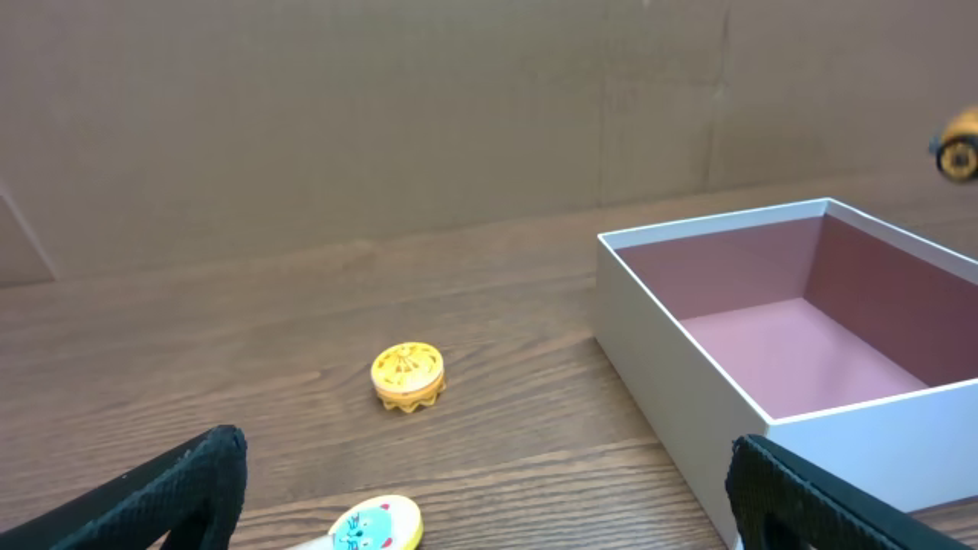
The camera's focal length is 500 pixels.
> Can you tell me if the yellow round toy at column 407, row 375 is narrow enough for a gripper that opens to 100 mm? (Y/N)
Y
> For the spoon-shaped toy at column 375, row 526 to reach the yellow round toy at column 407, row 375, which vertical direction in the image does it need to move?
Up
